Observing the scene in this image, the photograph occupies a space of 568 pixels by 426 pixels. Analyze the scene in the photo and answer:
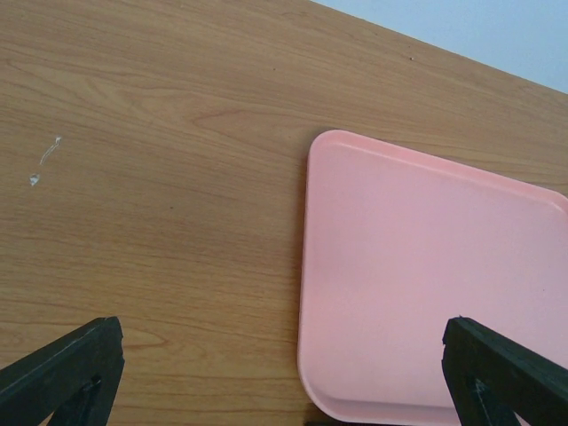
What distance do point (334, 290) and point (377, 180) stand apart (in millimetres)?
112

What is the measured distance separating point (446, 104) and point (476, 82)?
79 millimetres

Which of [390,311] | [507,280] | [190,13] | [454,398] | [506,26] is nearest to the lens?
[454,398]

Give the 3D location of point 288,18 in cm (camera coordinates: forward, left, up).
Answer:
(36.6, -0.9, 20.9)

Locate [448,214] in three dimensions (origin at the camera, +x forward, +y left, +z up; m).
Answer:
(0.315, -0.153, 0.001)

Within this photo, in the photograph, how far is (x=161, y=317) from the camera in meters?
0.209

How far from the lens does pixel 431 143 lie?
352 millimetres

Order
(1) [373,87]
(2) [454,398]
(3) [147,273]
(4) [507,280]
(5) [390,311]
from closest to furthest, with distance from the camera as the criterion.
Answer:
(2) [454,398]
(3) [147,273]
(5) [390,311]
(4) [507,280]
(1) [373,87]

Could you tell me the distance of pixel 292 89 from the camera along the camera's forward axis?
1.062 feet

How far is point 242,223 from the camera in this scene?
25.1cm

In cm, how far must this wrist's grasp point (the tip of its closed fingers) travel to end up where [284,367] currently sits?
13.8

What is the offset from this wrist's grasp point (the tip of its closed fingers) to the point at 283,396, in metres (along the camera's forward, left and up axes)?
(0.116, -0.001, -0.077)

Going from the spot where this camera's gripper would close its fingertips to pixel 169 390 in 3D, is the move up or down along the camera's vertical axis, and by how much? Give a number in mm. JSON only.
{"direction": "down", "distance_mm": 64}

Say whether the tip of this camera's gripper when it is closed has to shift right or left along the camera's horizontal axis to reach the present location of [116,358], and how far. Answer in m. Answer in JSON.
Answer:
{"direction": "left", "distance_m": 0.045}

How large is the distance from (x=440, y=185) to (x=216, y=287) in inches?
9.04

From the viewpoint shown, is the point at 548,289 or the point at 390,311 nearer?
the point at 390,311

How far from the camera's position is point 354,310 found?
24.7cm

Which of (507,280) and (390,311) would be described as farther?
(507,280)

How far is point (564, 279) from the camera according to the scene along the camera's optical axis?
0.325 metres

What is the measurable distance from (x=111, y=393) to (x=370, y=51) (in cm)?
40.3

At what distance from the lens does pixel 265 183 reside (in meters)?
0.271

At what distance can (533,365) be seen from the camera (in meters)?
0.065

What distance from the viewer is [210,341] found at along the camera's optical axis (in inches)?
8.33

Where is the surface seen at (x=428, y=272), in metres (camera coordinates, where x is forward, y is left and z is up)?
(0.280, -0.120, -0.047)

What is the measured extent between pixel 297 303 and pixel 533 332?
21.0cm

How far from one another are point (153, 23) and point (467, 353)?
0.340 meters
